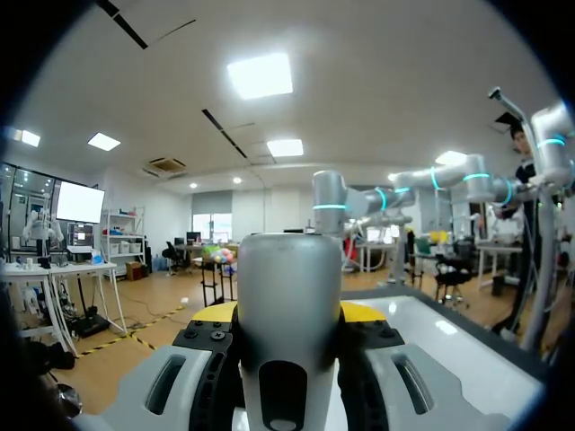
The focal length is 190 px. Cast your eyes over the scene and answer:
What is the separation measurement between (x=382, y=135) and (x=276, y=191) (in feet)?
10.299

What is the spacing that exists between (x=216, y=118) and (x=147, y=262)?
393.9 cm

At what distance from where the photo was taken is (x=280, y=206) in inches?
197.73

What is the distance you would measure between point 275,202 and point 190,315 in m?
3.622

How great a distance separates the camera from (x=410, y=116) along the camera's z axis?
2.027 m

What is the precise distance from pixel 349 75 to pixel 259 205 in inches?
158.40

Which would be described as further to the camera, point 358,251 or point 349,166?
point 358,251

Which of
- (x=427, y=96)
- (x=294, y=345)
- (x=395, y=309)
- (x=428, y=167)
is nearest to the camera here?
(x=294, y=345)

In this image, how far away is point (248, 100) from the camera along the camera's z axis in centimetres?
194.4

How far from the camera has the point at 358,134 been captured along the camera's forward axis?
2754 mm

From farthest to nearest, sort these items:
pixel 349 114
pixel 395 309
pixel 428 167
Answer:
pixel 428 167 → pixel 349 114 → pixel 395 309

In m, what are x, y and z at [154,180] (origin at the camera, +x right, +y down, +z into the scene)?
(-3.719, -1.146, 4.110)

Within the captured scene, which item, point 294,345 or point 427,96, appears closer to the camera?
point 294,345

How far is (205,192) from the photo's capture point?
531.1 cm

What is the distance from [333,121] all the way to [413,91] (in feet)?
4.173

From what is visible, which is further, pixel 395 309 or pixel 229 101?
pixel 229 101

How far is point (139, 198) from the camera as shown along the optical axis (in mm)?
3740

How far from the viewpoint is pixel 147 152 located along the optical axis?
8.828ft

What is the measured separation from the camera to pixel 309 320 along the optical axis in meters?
0.071

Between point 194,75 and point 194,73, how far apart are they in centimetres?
4.4

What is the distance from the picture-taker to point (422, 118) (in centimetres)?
200.7

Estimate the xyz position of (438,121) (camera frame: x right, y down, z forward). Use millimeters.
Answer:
(2235, -1532, 1940)

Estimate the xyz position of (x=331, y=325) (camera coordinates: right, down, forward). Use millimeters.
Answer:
(18, 47, 76)
